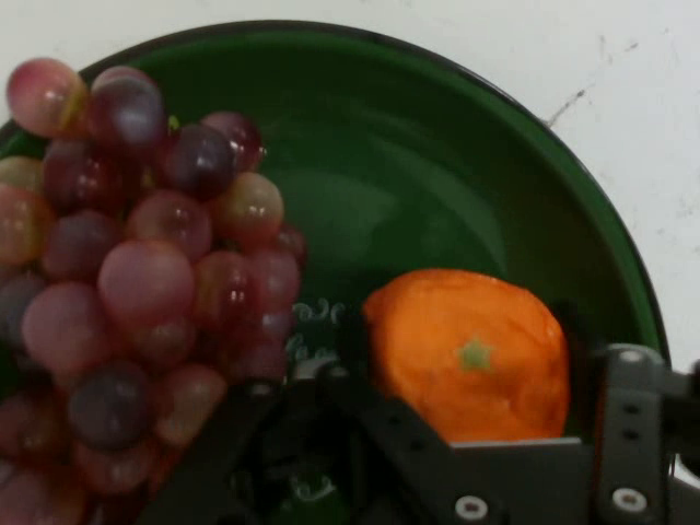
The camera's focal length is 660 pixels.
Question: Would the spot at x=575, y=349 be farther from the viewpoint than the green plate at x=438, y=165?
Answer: No.

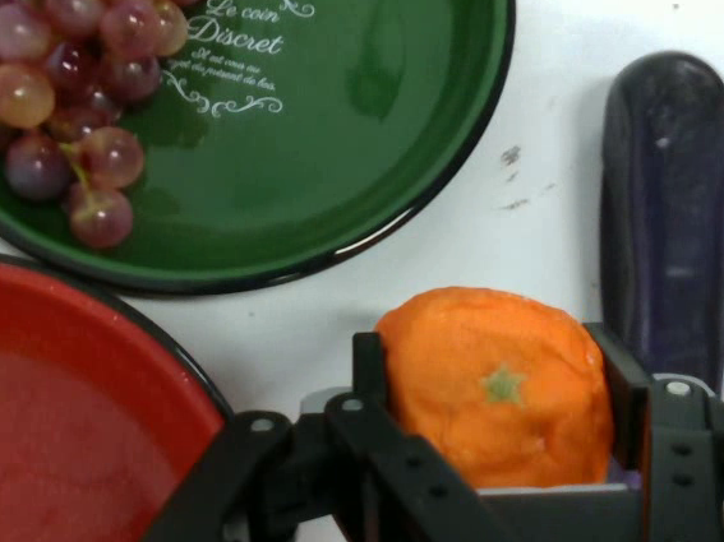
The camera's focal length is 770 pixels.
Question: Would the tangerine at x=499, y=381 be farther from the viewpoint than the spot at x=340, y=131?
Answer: No.

